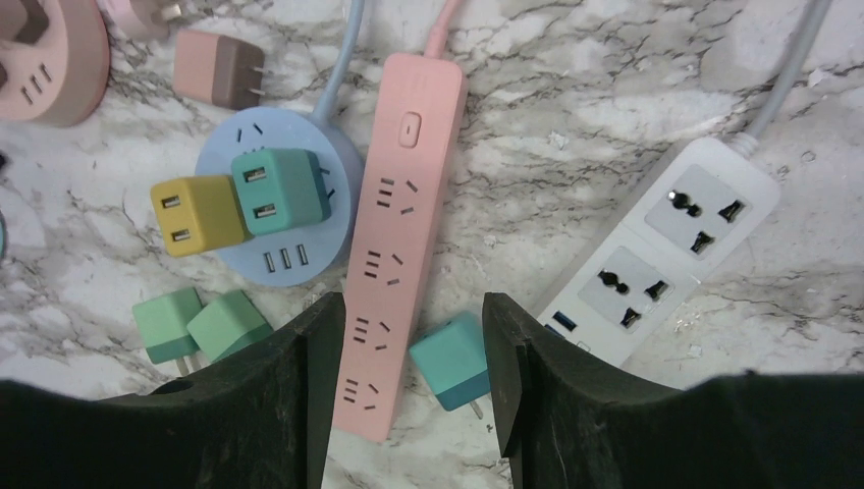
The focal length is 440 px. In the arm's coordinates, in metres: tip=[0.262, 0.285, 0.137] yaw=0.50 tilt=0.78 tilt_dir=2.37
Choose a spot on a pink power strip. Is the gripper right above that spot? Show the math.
Pink power strip: at (392, 233)
Going straight down, the gripper lands at: (479, 249)
Error right in the image ≈ -0.043 m
Error up in the image ≈ 0.012 m
Image right, in the arm's axes = (cos(yaw), sin(yaw)) = (cos(0.50), sin(0.50)) = (0.878, 0.479)
Image up, in the arm's axes = (-sin(yaw), cos(yaw)) = (-0.479, 0.878)
Move = error right * image right + error up * image up = -0.043 * (0.878, 0.479) + 0.012 * (-0.479, 0.878) = (-0.044, -0.010) m
Target = tip + move = (0.262, 0.285) + (-0.044, -0.010) = (0.218, 0.275) m
Distance to move = sqrt((-0.044)^2 + (-0.010)^2) = 0.045 m
Lined up (within 0.02 m)? 0.045 >= 0.02, so no
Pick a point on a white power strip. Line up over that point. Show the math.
White power strip: at (662, 255)
Going straight down, the gripper lands at: (479, 249)
Error right in the image ≈ 0.096 m
Error up in the image ≈ 0.005 m
Image right, in the arm's axes = (cos(yaw), sin(yaw)) = (cos(0.50), sin(0.50)) = (0.878, 0.479)
Image up, in the arm's axes = (-sin(yaw), cos(yaw)) = (-0.479, 0.878)
Move = error right * image right + error up * image up = 0.096 * (0.878, 0.479) + 0.005 * (-0.479, 0.878) = (0.082, 0.050) m
Target = tip + move = (0.262, 0.285) + (0.082, 0.050) = (0.344, 0.335) m
Distance to move = sqrt(0.082^2 + 0.050^2) = 0.096 m
Lined up already (within 0.02 m)? 0.096 >= 0.02, so no
